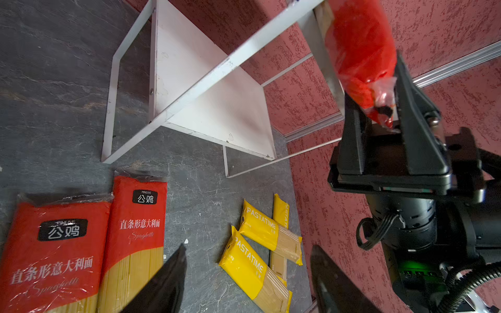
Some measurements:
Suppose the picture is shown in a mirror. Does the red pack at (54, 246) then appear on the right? Yes.
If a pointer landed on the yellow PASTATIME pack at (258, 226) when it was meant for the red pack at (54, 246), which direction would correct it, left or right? Left.
